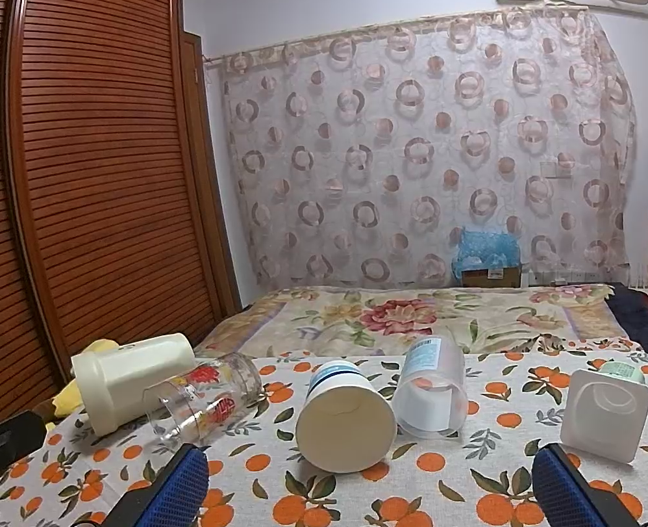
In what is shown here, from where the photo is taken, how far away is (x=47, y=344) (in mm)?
815

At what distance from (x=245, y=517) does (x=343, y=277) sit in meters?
2.123

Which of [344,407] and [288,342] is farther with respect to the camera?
[288,342]

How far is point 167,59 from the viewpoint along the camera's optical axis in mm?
1280

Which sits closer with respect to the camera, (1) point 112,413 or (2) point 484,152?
(1) point 112,413

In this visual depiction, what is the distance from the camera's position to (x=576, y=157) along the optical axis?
1.735 metres

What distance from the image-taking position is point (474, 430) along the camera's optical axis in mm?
279

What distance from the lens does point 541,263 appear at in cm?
191.8

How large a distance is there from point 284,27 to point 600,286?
2.192 metres

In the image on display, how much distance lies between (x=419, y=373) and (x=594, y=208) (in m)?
2.014

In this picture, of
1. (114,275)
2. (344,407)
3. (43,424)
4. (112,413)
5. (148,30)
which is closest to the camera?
(43,424)

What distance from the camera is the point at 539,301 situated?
1.227 meters

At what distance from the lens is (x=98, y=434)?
13.29 inches

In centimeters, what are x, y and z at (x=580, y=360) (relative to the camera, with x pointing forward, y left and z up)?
(34.1, -26.3, -9.1)

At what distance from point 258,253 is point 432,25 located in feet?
5.584

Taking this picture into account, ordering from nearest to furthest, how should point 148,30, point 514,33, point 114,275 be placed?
point 114,275 → point 148,30 → point 514,33

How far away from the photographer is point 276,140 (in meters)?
2.295

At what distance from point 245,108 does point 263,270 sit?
102.5 centimetres

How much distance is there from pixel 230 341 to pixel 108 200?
56.9 centimetres

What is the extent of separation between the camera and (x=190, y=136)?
1415mm

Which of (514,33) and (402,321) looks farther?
(514,33)

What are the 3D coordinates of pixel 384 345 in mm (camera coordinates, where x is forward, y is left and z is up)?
(1105, -169, -230)

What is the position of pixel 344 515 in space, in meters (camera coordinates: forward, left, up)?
(0.219, -0.010, -0.160)
